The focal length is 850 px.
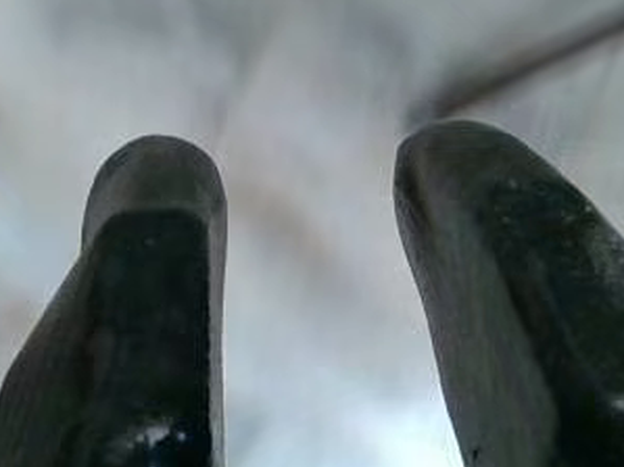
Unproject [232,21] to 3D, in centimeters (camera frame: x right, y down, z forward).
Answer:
(-7.7, -20.5, 80.3)

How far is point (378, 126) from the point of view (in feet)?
2.536

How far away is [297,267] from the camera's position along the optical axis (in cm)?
71.4

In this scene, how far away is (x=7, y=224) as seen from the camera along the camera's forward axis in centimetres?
71.1

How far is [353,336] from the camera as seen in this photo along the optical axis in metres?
0.703

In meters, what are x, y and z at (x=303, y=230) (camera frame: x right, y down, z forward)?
(-0.008, -0.003, 0.724)

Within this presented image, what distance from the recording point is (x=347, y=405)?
0.684m

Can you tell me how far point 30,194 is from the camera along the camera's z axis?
2.366ft

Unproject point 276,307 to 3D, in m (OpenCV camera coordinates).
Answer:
(-0.031, 0.060, 0.703)

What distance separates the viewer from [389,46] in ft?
2.670

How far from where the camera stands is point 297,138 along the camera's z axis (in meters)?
0.757

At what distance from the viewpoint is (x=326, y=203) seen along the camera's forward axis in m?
0.735
